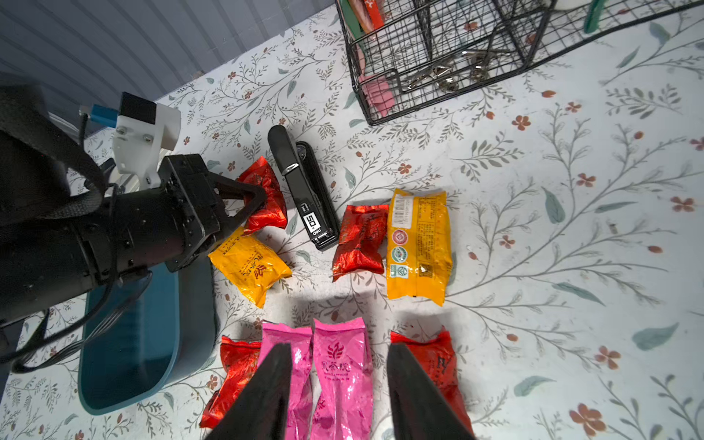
- From the tips of the fingers, how far is it to the red tea bag at [272, 214]? (Unit: millimetres) A rough figure will do.
- Around 209 millimeters.
- Please find the distance between the stapler at [305, 190] and the gripper's fingertips. (Unit: millimetres) A rough figure will do.
- Around 218 millimeters.
